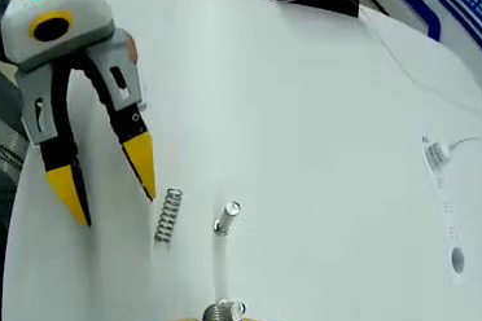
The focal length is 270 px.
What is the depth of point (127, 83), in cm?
17.2
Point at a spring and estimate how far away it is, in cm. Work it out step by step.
Pixel: (167, 219)
Opposite edges: (161, 241), (175, 190)
Size in the image = √((175 − 161)² + (241 − 190)²) = 53 px
True size ≈ 5.1 cm
Depth = focal length × true size ÷ size in the image = 270 × 5.1 ÷ 53 = 26.0 cm
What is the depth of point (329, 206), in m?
0.29
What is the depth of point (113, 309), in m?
0.22
